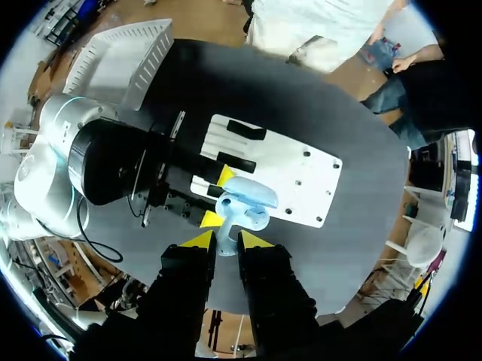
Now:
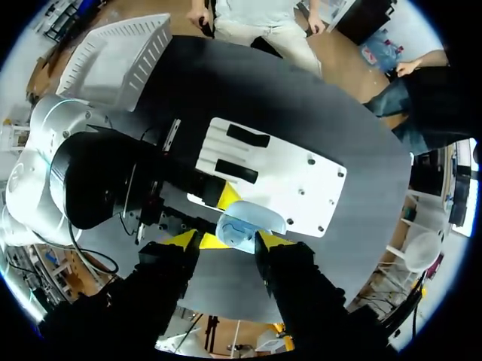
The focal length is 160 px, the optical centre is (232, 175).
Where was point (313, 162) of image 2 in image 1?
[308, 154]
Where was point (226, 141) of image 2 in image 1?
[226, 136]
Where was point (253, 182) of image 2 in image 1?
[251, 172]
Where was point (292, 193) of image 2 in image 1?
[289, 184]
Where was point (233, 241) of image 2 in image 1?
[231, 217]
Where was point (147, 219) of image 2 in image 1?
[154, 200]
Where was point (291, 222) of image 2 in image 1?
[290, 211]
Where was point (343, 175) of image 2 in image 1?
[339, 166]
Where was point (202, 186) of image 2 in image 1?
[204, 167]
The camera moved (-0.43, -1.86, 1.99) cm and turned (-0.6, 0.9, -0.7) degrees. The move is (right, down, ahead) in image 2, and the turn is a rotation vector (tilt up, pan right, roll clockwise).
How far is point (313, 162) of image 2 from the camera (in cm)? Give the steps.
Match in image 1: (308, 154)
Lens distortion: too large to triangulate
Depth ≈ 26.9 cm
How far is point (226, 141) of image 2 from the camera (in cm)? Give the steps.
Match in image 1: (226, 136)
Lens distortion: small
With the camera's turn undone = (226, 136) rotated by (0.6, -0.9, 0.7) degrees = (224, 134)
Parallax in y = 134 − 141 = -7 px, too small to triangulate
Depth ≈ 27.3 cm
